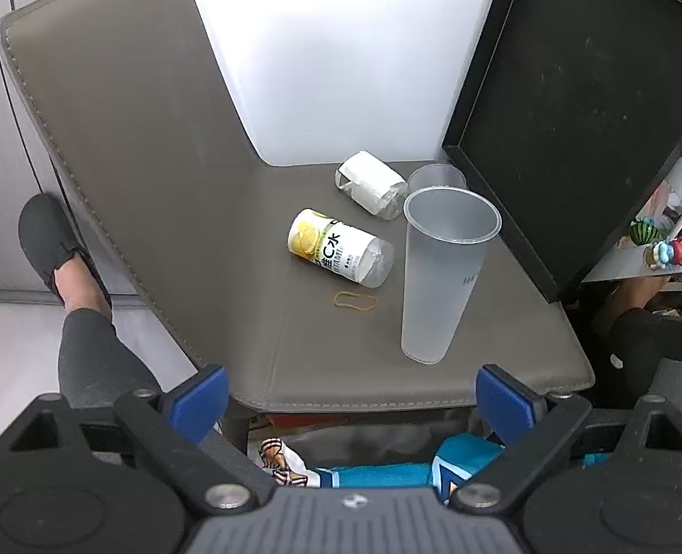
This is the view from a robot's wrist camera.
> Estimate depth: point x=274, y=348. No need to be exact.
It's 0.49m away.
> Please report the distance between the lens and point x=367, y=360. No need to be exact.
0.49m.
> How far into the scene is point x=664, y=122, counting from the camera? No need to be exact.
About 0.35m.
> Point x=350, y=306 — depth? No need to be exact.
Roughly 0.53m from the viewpoint.
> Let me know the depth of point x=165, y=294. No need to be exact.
The camera is 0.34m from point x=165, y=294.
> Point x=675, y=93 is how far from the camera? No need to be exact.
0.33m.
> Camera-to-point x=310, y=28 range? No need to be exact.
Point x=310, y=28 sits about 0.58m away.
